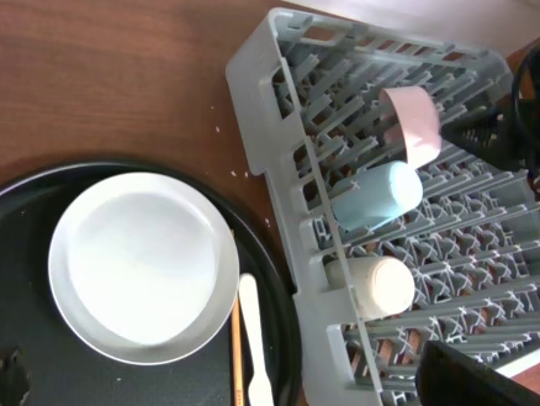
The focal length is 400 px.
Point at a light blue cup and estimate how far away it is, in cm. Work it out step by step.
Position in the image: (380, 193)
Edges: (367, 171), (387, 223)
Size in the image = √((387 - 367)² + (223 - 171)²) = 56 px
Real size ≈ 6.5 cm
Depth = focal length · real size / size in the image = 400 · 6.5 / 56 = 46.4 cm
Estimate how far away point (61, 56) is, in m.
0.438
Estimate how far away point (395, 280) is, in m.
0.400
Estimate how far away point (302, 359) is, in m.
0.437
